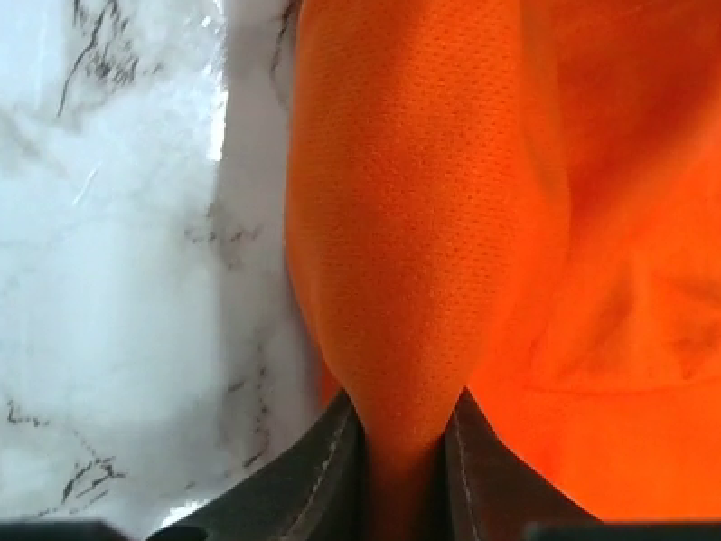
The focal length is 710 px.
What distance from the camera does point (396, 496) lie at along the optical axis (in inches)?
4.53

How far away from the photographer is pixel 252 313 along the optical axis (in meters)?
0.169

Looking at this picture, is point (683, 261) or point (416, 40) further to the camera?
point (683, 261)

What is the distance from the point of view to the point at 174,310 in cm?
16.3

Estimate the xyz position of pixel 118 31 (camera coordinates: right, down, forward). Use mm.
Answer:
(-50, -49, 155)

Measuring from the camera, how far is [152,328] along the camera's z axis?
0.162 metres

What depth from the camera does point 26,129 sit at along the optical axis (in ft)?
0.496

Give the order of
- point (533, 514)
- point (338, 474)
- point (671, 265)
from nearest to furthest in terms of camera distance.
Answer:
point (533, 514) < point (338, 474) < point (671, 265)

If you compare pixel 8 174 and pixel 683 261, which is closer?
pixel 8 174

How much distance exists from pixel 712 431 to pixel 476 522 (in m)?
0.169

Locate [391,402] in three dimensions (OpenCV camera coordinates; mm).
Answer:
(5, 21, 113)

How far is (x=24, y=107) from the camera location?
0.151m

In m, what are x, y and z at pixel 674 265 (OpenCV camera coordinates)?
(0.093, -0.002, 0.202)

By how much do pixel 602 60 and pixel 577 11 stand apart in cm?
1.4

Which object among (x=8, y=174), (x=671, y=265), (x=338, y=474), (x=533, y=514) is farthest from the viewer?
(x=671, y=265)

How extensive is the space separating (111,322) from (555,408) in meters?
0.117

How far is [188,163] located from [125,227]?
0.063 feet

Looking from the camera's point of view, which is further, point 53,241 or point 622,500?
point 622,500

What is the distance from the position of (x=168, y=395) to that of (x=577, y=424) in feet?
0.365

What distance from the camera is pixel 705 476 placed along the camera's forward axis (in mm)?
212

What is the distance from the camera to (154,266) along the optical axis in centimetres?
16.1

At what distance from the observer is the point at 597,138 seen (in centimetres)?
18.5

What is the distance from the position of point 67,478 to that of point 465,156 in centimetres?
11.3
